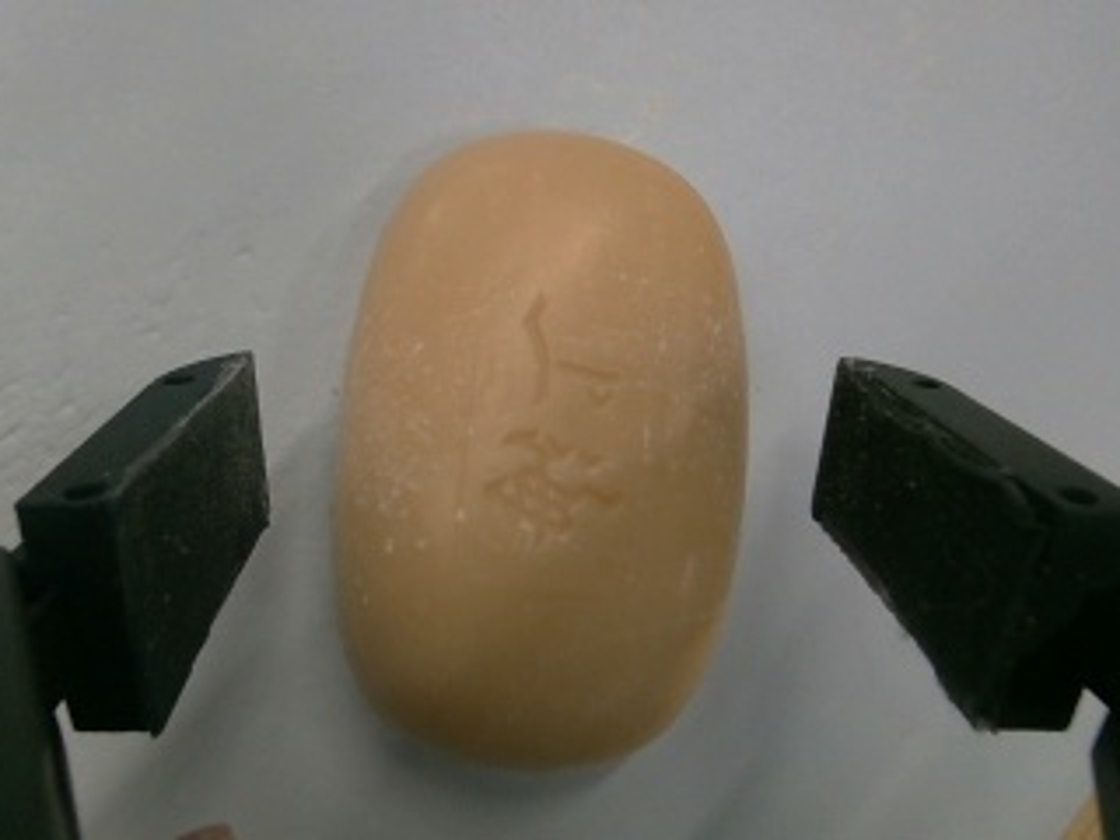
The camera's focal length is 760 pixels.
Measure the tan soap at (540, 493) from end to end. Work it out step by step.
True size ≈ 7.8 cm
Endpoints: (540, 134), (540, 764)
Apparent size = 764 - 134 = 630 px
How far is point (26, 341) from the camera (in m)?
0.120
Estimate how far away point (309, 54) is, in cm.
13.1
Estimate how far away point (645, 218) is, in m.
0.094
